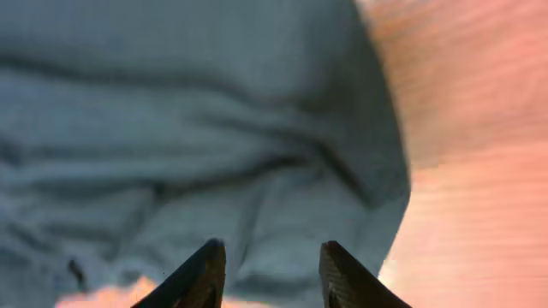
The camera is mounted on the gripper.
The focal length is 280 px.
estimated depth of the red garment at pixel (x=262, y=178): no red garment in view
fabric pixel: (x=198, y=128)
